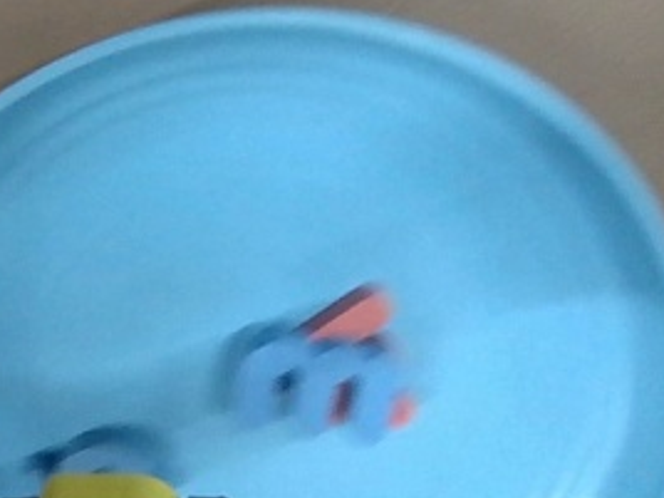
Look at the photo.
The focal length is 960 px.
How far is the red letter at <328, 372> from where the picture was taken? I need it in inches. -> Roughly 9.2 inches
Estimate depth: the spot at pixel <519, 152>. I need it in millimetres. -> Roughly 219 millimetres
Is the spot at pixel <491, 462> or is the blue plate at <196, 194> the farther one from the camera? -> The spot at pixel <491, 462>
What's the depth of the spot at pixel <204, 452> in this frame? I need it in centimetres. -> Roughly 24.2 centimetres
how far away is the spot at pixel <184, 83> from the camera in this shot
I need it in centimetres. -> Roughly 20.3 centimetres
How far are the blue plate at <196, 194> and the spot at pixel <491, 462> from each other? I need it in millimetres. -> Roughly 102 millimetres
